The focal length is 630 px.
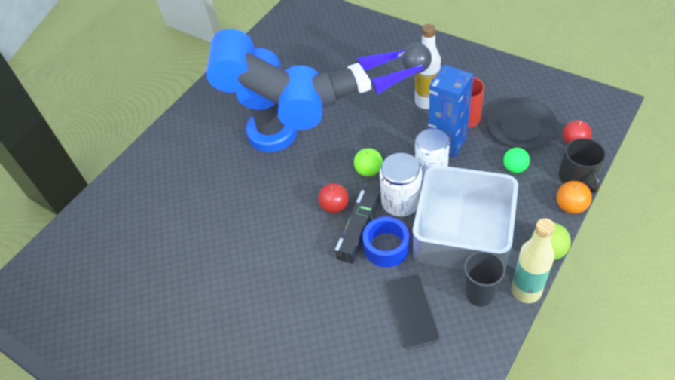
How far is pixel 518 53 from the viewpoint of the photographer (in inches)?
109.48

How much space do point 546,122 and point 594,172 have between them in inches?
8.73

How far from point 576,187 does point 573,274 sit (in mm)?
870

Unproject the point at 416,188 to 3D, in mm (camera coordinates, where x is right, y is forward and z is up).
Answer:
(170, 1353, 2)

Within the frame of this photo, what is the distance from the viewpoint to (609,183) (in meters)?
2.319

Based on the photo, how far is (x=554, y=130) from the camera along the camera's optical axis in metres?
1.504

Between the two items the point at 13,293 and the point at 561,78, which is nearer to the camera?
the point at 13,293

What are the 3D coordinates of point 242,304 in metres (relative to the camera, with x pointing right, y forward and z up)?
(-0.199, 1.320, -0.238)

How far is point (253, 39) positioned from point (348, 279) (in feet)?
2.777

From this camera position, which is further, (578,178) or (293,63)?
(293,63)

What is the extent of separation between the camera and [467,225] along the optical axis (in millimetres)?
1382

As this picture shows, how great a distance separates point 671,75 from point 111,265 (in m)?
2.329

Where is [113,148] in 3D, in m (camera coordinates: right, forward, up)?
(-0.940, 2.656, 0.172)

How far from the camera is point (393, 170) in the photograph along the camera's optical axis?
133.9 centimetres

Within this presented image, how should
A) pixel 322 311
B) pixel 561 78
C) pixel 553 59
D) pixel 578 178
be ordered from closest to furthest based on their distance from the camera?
pixel 322 311
pixel 578 178
pixel 561 78
pixel 553 59

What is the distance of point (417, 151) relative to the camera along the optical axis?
1405 millimetres

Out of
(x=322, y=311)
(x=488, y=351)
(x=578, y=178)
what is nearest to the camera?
(x=488, y=351)

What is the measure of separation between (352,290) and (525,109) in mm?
645

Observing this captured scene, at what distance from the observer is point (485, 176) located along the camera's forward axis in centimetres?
136.3

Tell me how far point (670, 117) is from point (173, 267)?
6.702 feet

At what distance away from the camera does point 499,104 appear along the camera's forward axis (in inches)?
61.79

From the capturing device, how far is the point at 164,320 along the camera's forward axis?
1.313m

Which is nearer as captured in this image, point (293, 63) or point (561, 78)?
point (561, 78)
